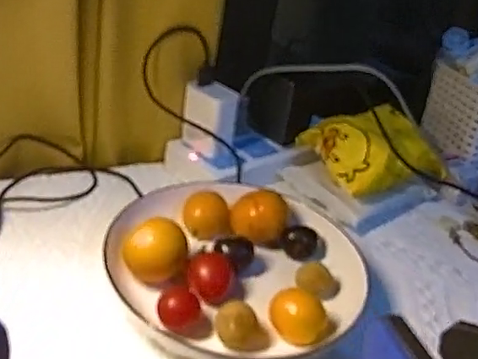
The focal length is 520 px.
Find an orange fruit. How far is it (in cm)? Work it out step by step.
Location: (156, 245)
Endpoints: (130, 270), (181, 231)
Size in pixels = sqrt((181 - 130)**2 + (270 - 231)**2) = 64 px
Actual size ~ 4.0 cm
Depth = focal length * actual size / size in pixels = 520 * 4.0 / 64 = 32.5 cm
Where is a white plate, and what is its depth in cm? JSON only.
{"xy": [269, 275], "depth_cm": 35.7}
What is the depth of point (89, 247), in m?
0.371
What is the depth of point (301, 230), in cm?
37.2
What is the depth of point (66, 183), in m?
0.437
